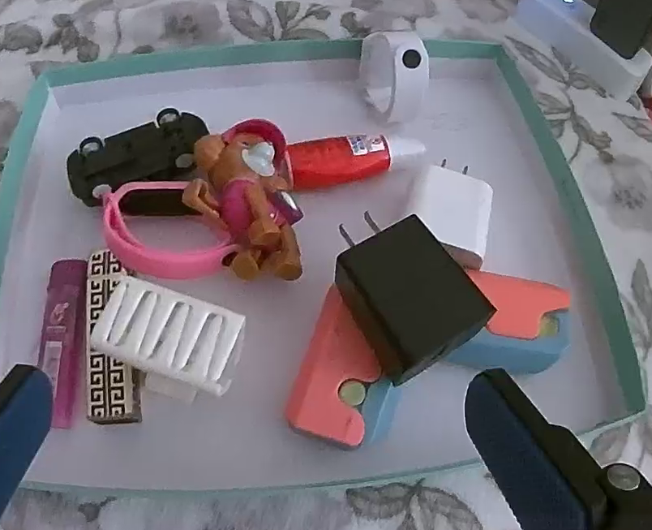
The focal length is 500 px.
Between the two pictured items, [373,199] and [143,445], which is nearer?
[143,445]

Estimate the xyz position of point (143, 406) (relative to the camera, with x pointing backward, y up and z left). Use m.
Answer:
(-0.197, -0.062, 0.076)

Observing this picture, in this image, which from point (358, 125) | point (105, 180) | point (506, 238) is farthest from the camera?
point (358, 125)

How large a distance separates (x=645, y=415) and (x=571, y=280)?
8.3 cm

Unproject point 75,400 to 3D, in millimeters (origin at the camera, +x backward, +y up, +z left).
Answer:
(-192, -61, 107)

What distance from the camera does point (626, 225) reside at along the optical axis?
0.855 ft

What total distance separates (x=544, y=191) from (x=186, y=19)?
25.8cm

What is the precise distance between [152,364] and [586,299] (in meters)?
0.202

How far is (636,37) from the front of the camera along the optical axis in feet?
0.902

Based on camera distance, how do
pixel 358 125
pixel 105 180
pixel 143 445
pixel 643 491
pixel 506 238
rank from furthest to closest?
pixel 358 125 > pixel 506 238 > pixel 105 180 > pixel 143 445 > pixel 643 491

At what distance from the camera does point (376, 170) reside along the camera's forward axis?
0.245m

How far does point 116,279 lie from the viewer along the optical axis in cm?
20.5

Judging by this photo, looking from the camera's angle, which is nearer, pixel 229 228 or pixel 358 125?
pixel 229 228

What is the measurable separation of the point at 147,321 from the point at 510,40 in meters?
0.319

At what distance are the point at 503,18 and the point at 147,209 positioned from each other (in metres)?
0.307

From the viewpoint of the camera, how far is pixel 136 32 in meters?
0.305

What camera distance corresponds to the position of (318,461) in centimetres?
19.3

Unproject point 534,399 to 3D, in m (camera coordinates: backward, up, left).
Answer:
(-0.210, -0.062, -0.096)

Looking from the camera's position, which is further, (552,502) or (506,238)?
(506,238)

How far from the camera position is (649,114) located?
1.053 feet

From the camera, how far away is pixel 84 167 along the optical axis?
220 millimetres

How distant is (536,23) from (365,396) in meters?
0.312

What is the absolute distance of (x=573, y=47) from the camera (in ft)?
1.046
